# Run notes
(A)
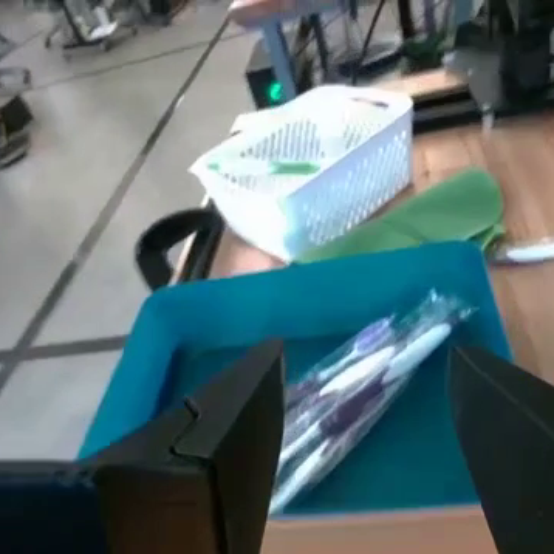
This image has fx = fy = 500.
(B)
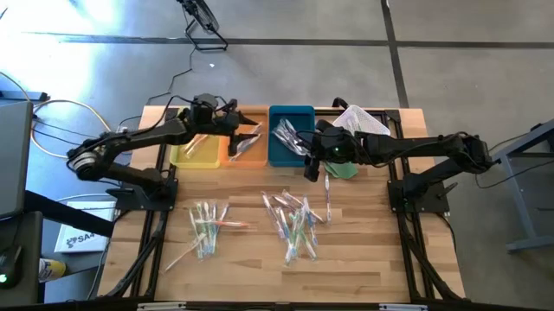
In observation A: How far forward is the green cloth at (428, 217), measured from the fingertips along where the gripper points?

36.6 cm.

